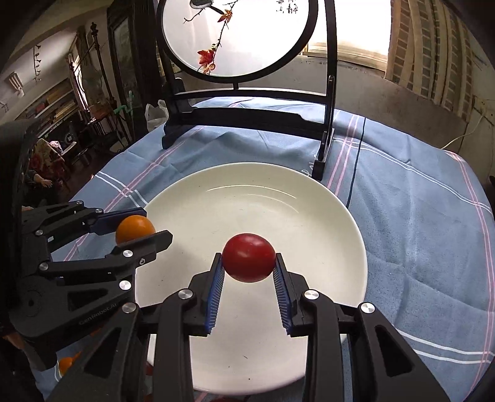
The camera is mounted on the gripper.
**Question:** Is the red tomato @ (248, 256) too big across to fit between gripper fingers set to 7.1 cm? Return a boolean.
**Answer:** false

**Question:** The white plate @ (248, 353) stays where it is. Does the red tomato @ (248, 256) need to move up or down in the image to get there?
**Answer:** down

